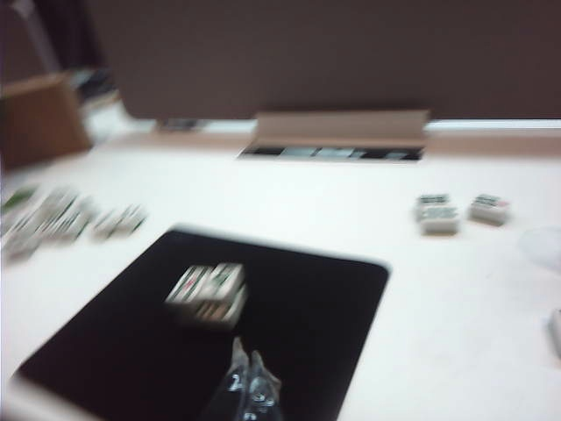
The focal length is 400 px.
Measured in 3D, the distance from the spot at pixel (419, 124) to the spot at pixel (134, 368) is 64 centimetres.
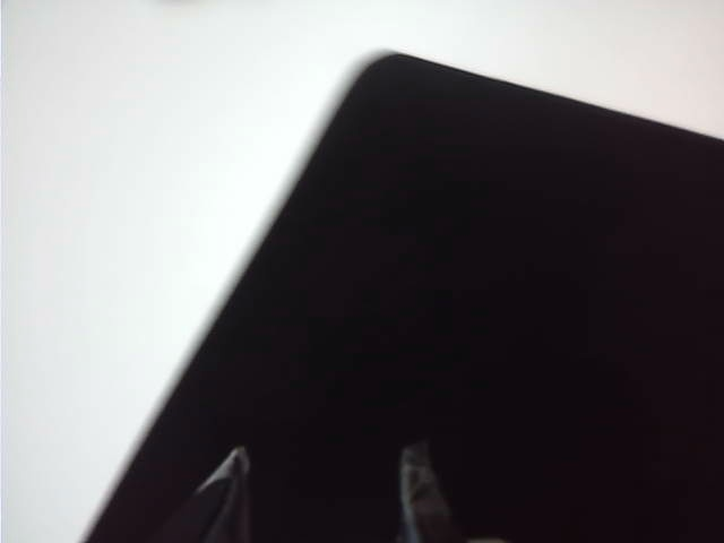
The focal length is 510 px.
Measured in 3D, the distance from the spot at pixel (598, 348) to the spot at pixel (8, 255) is 28 centimetres.
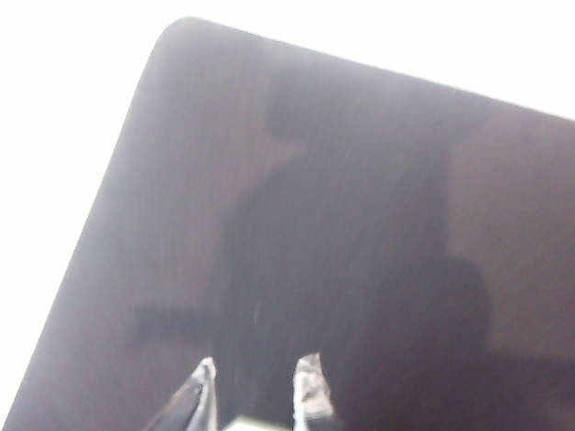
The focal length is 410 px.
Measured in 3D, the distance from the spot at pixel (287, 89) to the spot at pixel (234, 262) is 8 centimetres.
